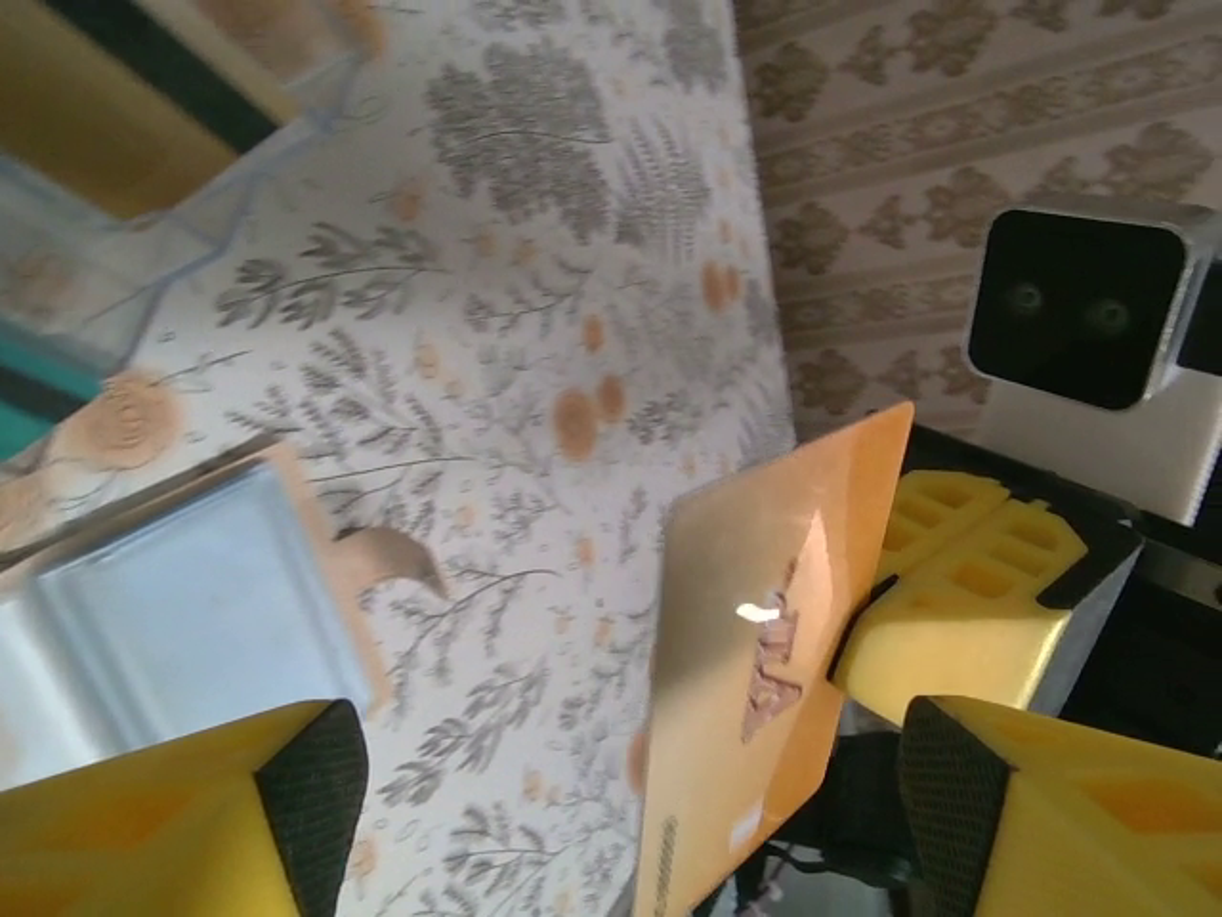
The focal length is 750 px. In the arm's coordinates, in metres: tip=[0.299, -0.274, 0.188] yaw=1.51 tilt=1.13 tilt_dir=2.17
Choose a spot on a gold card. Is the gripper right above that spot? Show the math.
Gold card: pixel (783, 539)
Where the gripper would land: (52, 657)
Offset right in the picture: about 0.015 m
Offset up in the picture: about 0.024 m
Picture right, in the arm's axes = (cos(yaw), sin(yaw)) = (cos(1.51), sin(1.51)) = (0.061, 0.998)
Picture up, in the arm's axes = (-sin(yaw), cos(yaw)) = (-0.998, 0.061)
Move = offset right * picture right + offset up * picture up = 0.015 * (0.061, 0.998) + 0.024 * (-0.998, 0.061) = (-0.023, 0.016) m
New position = tip + move = (0.299, -0.274) + (-0.023, 0.016) = (0.276, -0.258) m
Length of the move = sqrt((-0.023)^2 + 0.016^2) = 0.028 m
Lined up (within 0.02 m)? 0.028 >= 0.02, so no
